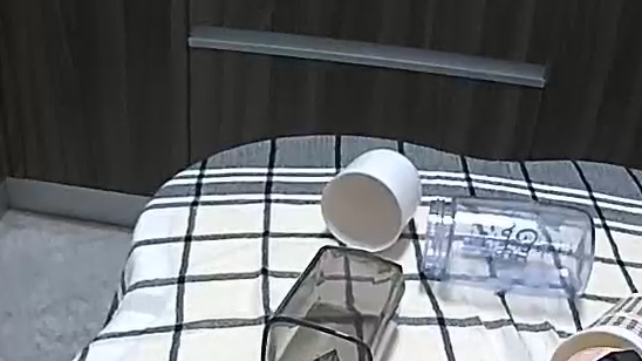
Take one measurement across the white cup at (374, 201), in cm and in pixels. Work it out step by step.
Physical size ~ 6.6 cm
Edge pixels: (342, 169), (403, 230)
Apparent size = sqrt((403 - 342)**2 + (230 - 169)**2) = 86 px
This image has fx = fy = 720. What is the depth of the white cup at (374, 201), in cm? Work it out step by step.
Distance from the camera = focal length * physical size / apparent size = 720 * 6.6 / 86 = 55.3 cm
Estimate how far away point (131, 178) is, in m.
1.33
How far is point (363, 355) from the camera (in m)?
0.44
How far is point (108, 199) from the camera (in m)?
1.36
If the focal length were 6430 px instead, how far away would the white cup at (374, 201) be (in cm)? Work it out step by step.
Distance from the camera = focal length * physical size / apparent size = 6430 * 6.6 / 86 = 493.5 cm
